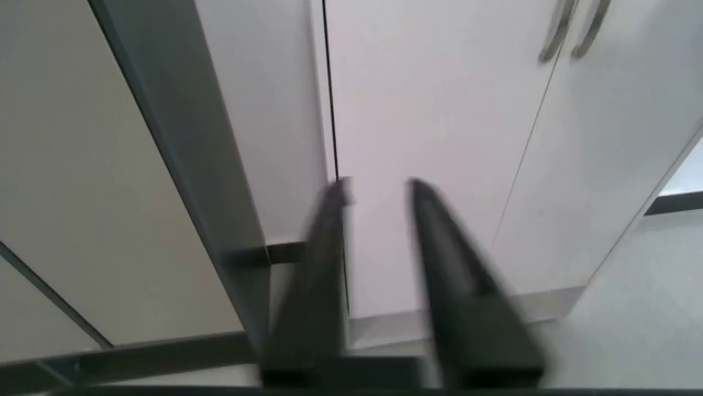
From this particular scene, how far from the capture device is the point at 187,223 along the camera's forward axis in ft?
1.172

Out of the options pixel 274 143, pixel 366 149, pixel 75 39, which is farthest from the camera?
pixel 274 143

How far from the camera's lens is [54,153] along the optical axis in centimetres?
28.8

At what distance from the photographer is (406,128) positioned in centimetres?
31.0

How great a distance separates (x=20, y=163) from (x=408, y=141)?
1.067ft

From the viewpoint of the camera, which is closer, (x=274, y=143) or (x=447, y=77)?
(x=447, y=77)

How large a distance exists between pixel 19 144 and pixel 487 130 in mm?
385

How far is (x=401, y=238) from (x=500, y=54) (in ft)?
0.722

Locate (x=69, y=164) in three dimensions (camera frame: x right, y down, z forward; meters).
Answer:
(-0.236, -0.033, 0.296)

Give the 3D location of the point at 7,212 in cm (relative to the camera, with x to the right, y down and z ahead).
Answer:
(-31.7, 0.8, 32.6)

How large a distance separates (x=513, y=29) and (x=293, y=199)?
1.471ft

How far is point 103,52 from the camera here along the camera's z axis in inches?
9.49

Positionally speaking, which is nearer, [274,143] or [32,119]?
[32,119]

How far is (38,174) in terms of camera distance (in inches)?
11.82

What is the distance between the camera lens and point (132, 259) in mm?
385

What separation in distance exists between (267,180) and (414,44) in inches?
15.48

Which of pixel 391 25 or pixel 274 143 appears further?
pixel 274 143

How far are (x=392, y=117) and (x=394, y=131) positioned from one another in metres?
0.014

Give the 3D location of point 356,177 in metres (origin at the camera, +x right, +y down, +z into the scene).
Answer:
(0.005, -0.025, 0.345)

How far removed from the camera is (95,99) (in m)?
0.262

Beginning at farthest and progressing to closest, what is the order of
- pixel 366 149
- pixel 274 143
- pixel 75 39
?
pixel 274 143 → pixel 366 149 → pixel 75 39

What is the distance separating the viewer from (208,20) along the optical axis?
16.61 inches

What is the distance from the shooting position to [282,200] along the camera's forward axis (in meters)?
0.630
